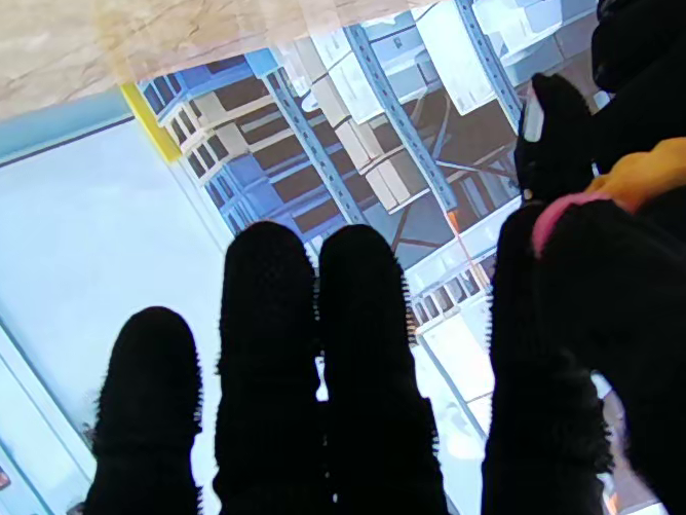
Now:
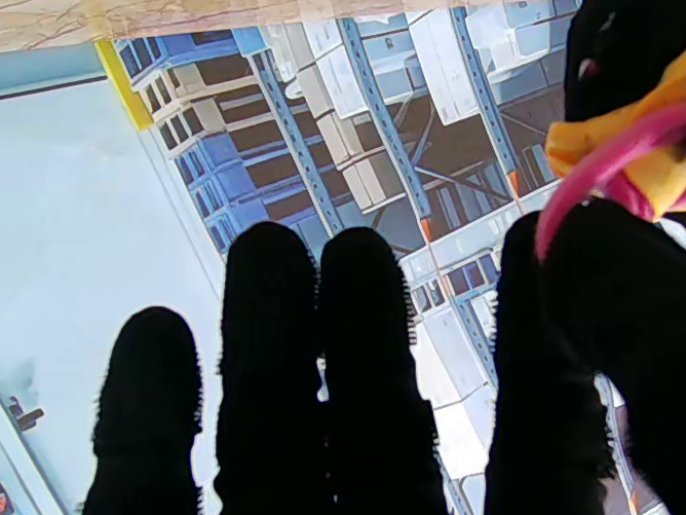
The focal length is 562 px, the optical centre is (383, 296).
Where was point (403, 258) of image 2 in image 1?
[434, 252]
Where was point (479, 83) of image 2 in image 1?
[492, 68]
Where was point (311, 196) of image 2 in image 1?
[337, 204]
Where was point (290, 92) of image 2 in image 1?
[306, 105]
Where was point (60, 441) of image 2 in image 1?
hidden
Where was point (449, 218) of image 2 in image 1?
[476, 207]
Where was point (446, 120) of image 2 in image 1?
[463, 110]
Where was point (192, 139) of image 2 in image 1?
[219, 164]
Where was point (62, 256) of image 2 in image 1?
[113, 289]
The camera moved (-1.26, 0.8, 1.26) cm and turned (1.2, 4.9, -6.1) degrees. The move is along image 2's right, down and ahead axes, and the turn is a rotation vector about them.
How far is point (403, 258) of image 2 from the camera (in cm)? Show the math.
In image 1: (434, 252)
Lens distortion: small
Corrected for the turn = (434, 252) rotated by (-1.2, -4.9, 6.1) degrees = (390, 267)
Shift in x = 390 − 403 = -13 px
Pixels from centre = 390 − 383 = 7 px
Depth = (focal length × move right − pixels from centre × move ahead) ÷ shift = (562 × (-1.26) − 7 × 1.26) ÷ (-13) = (-708.12 − 8.82) ÷ (-13) = -716.94 ÷ (-13) = 55.1 cm
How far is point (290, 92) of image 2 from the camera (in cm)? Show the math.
In image 1: (306, 105)
Lens distortion: small
Corrected for the turn = (306, 105) rotated by (-1.2, -4.9, 6.1) degrees = (278, 106)
Shift in y = 106 − 92 = 14 px
Pixels from centre = 106 − 296 = -190 px
Depth = (focal length × move down − pixels from centre × move ahead) ÷ shift = (562 × 0.8 − (-190) × 1.26) ÷ 14 = (449.6 − (-239.4)) ÷ 14 = 689 ÷ 14 = 49.2 cm
